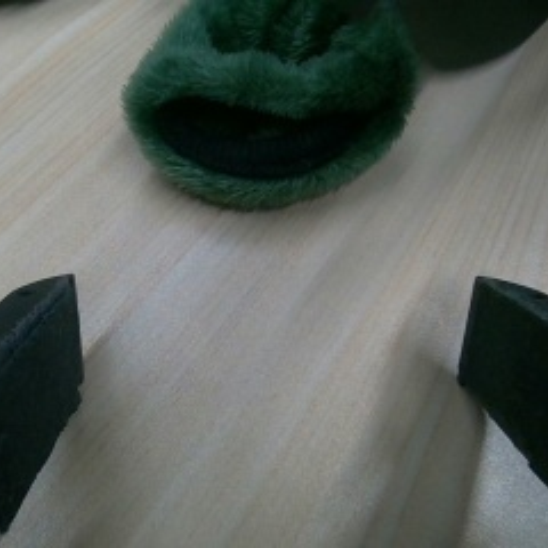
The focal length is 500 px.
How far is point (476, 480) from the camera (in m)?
0.094
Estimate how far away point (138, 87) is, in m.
0.110
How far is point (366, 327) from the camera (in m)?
0.109
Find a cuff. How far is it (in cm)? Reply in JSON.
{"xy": [270, 97], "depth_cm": 10.8}
